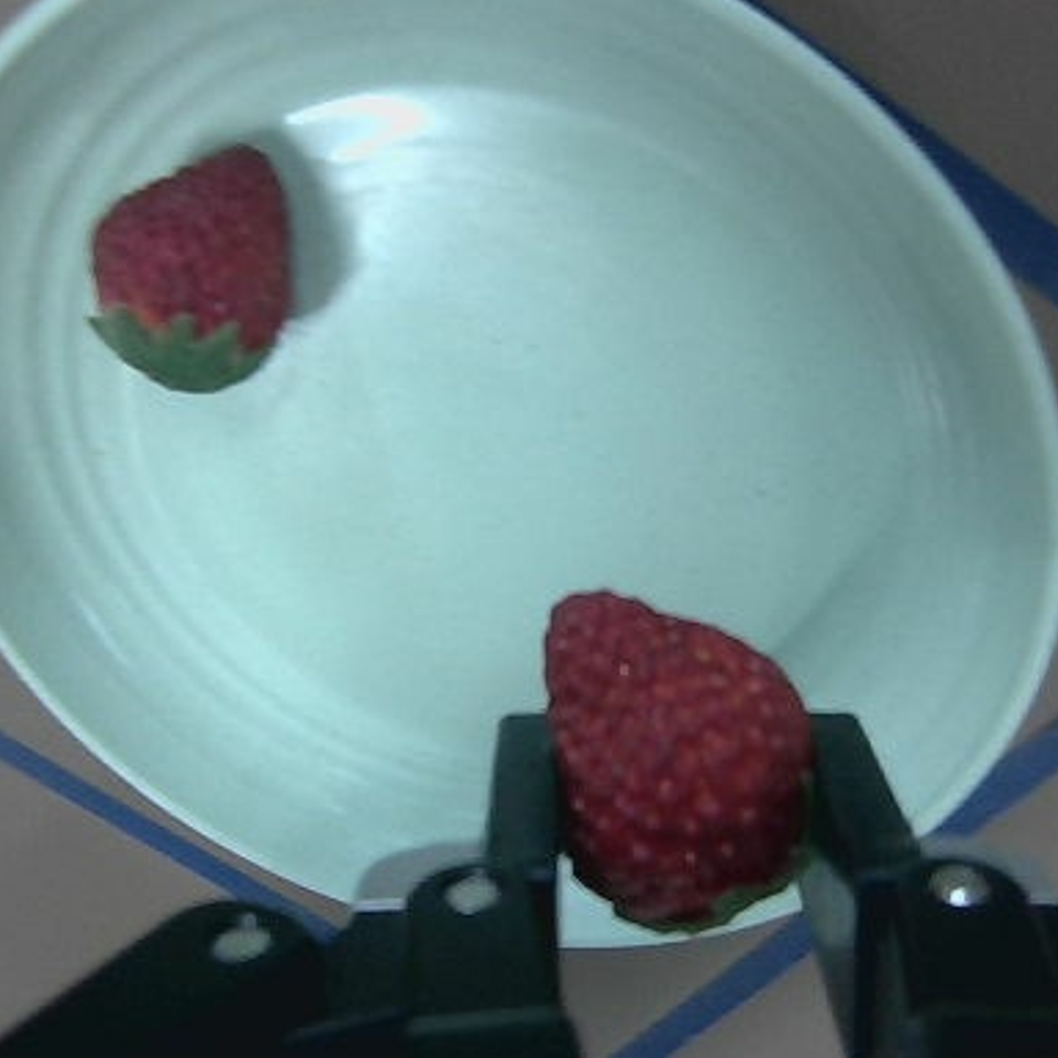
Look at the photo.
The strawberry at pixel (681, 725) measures 2.7 centimetres across.
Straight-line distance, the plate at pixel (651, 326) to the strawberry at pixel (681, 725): 9.2 centimetres.
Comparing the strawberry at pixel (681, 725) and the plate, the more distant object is the plate.
